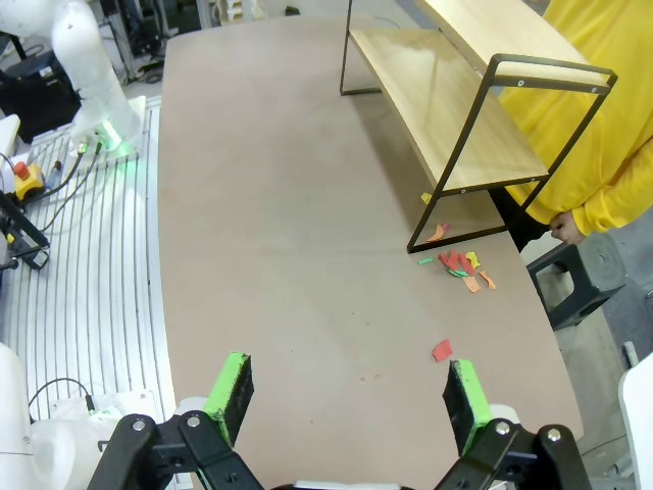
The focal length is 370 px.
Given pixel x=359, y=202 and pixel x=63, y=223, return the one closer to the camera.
pixel x=359, y=202

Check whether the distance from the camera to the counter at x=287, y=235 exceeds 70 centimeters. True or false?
false

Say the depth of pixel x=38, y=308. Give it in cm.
roughly 72 centimeters

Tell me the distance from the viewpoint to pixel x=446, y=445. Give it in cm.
roughly 42 centimeters

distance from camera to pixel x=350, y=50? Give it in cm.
roughly 81 centimeters

